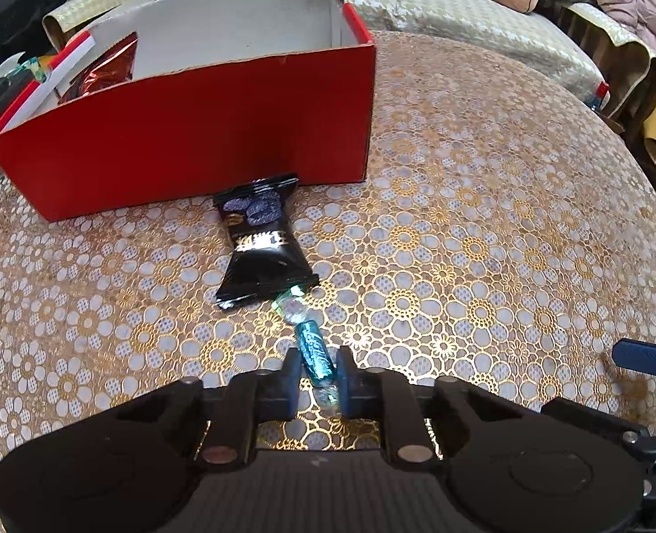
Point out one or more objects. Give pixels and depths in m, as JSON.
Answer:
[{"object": "red foil snack", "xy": [106, 70], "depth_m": 0.163}, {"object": "black snack packet", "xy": [260, 242], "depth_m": 0.170}, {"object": "open red box", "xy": [196, 127], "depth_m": 0.168}, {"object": "blue-wrapped candy", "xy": [314, 349], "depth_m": 0.159}]

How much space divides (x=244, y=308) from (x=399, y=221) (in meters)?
0.112

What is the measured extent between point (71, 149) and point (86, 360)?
0.137 metres

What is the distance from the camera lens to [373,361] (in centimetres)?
16.9

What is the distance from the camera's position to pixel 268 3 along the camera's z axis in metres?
0.260

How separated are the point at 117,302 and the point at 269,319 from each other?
10.4cm

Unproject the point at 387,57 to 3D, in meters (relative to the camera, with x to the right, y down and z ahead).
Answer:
(0.074, -0.256, 0.347)

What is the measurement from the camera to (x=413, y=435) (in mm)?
66

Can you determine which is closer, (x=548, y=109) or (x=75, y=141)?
(x=75, y=141)

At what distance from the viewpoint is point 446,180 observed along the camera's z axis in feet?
0.775

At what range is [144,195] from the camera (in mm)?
214

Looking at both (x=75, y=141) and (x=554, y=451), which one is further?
(x=75, y=141)

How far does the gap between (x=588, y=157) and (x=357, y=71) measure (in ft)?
0.980

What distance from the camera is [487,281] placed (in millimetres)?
193

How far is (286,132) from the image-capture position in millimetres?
182

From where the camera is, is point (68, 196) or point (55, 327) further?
point (68, 196)

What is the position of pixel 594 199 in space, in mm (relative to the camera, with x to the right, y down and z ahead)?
(253, -66, 237)

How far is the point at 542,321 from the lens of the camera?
0.179 metres
